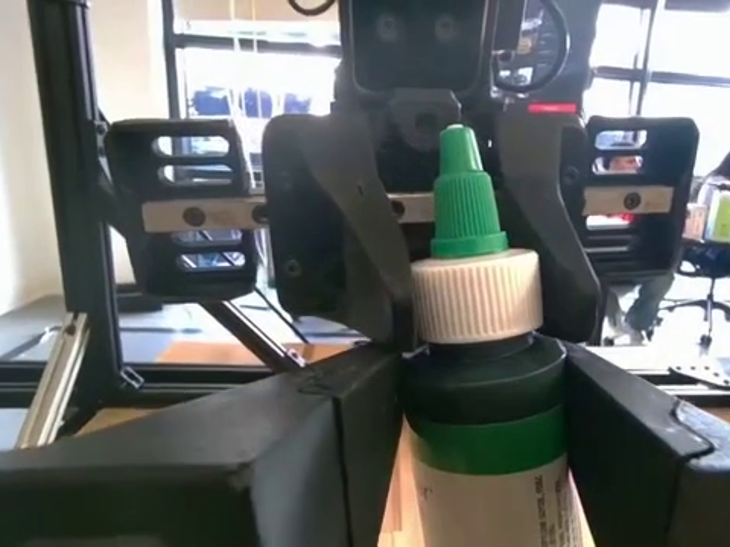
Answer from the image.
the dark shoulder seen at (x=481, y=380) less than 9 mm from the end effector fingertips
No
